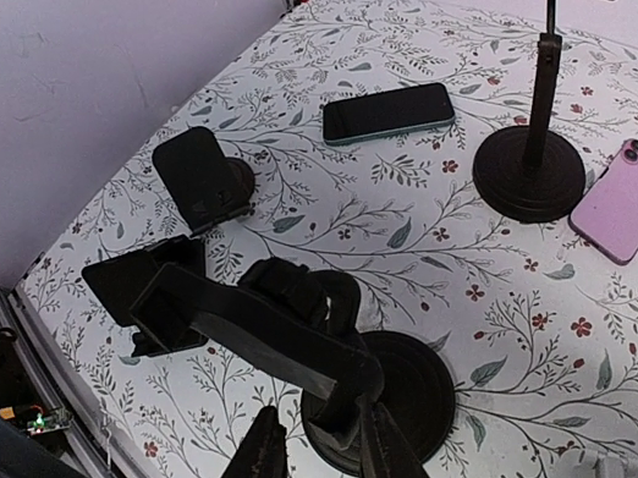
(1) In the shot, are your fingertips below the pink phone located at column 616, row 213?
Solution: Yes.
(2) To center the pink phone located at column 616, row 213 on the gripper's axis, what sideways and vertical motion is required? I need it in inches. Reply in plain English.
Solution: Move the gripper 10.5 inches right and 1.9 inches down.
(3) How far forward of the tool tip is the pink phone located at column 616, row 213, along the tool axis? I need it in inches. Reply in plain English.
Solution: Approx. 8.3 inches.
